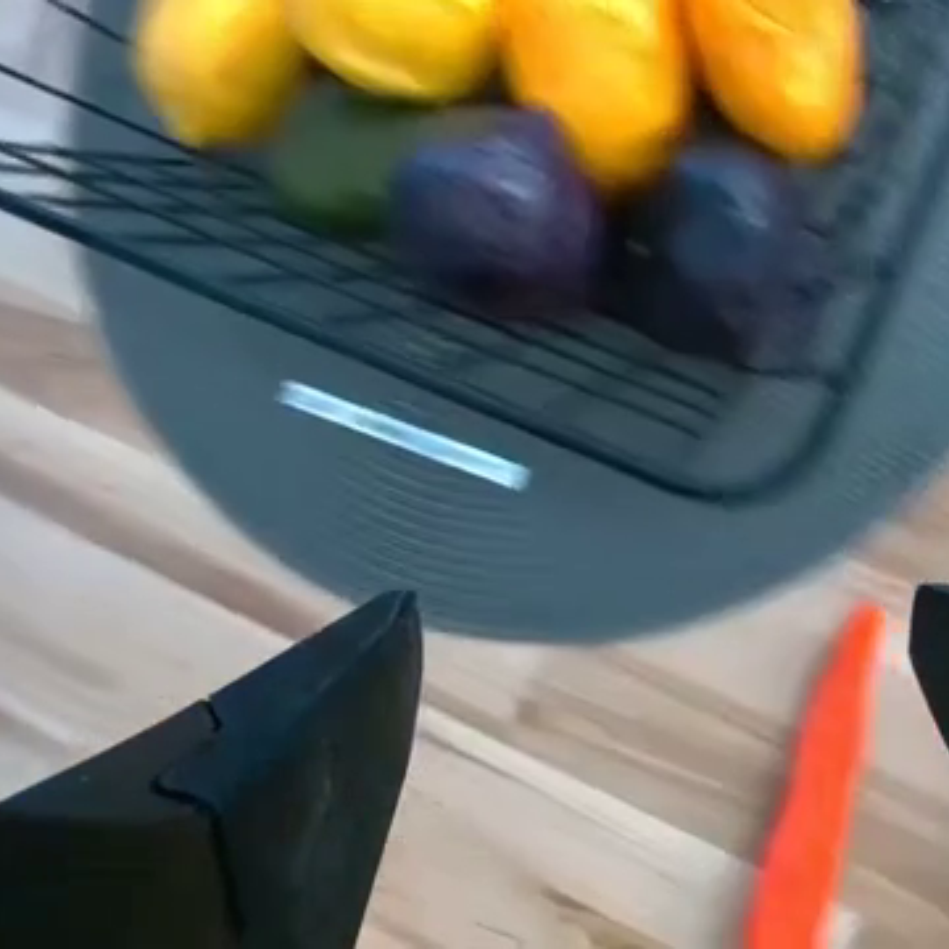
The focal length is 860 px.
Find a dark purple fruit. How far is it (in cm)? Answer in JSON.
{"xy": [496, 225], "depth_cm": 22.6}
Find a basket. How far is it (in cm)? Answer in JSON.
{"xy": [162, 206], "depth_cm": 34.1}
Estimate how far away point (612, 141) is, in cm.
25.8
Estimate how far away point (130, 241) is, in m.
0.344
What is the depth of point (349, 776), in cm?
8.2
